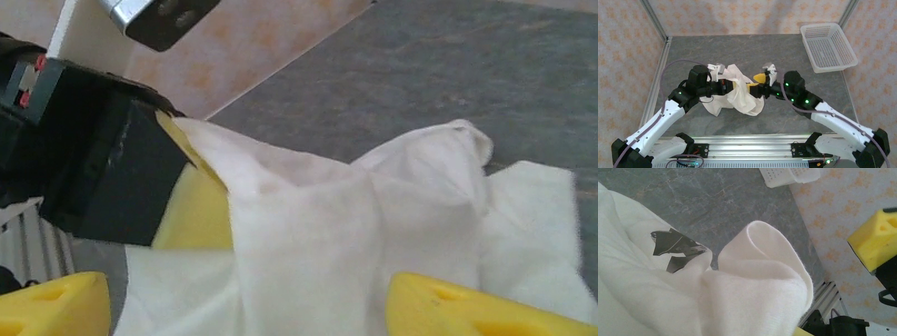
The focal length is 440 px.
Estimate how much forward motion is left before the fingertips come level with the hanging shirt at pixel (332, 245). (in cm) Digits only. 5.2
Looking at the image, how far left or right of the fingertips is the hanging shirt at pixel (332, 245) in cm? right by 3.0
